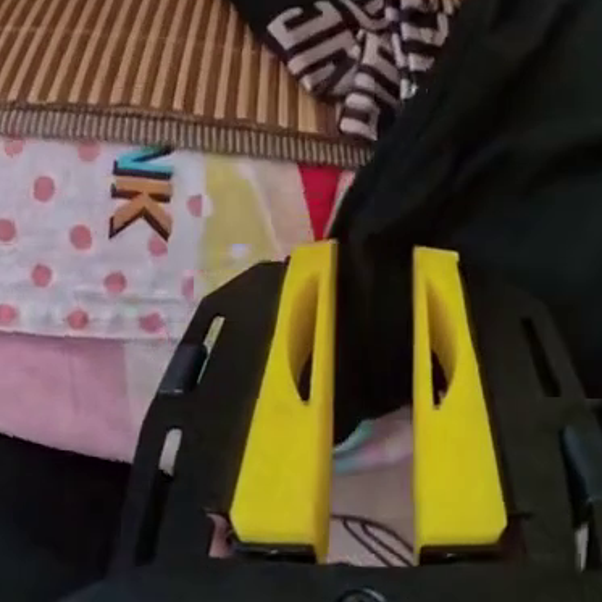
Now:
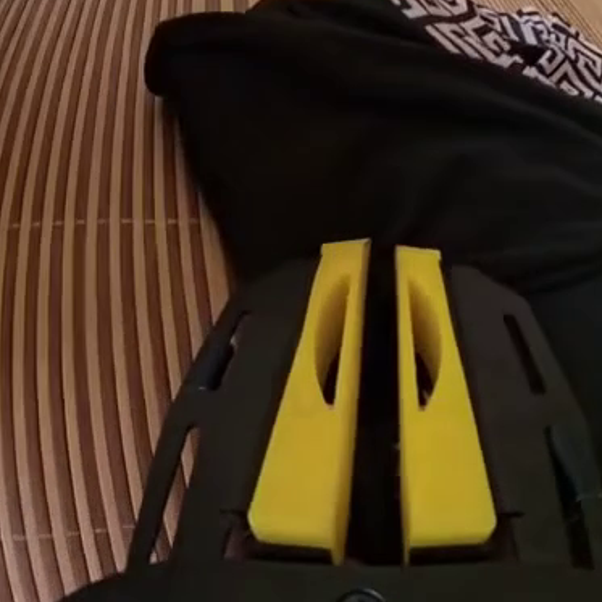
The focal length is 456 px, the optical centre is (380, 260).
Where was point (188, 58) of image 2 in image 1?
out of view
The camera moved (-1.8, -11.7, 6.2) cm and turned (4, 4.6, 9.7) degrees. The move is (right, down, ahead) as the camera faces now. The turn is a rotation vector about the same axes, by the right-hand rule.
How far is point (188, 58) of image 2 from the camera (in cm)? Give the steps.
In image 1: out of view, so can't triangulate
Depth ≈ 15.3 cm
